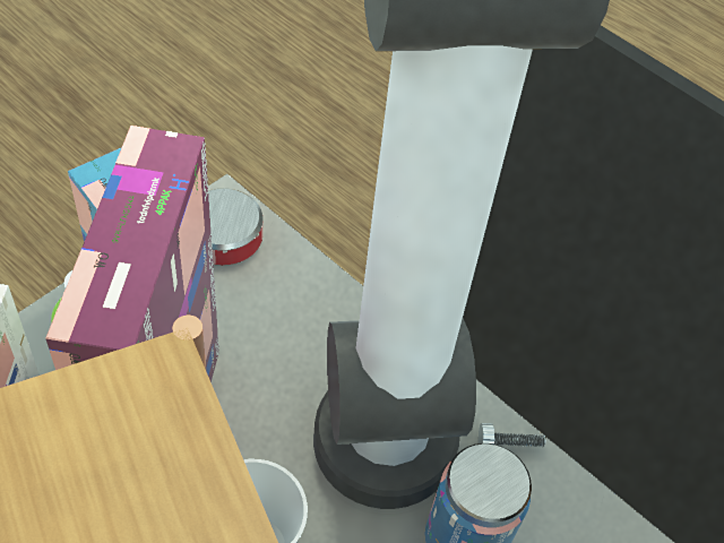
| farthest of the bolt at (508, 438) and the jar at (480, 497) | the bolt |
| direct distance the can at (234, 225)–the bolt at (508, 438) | 35.8 cm |
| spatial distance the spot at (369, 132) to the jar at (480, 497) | 180.2 cm |
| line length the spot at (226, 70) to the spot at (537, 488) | 189.4 cm |
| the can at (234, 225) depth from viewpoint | 106.0 cm |
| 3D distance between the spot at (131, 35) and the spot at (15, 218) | 66.4 cm |
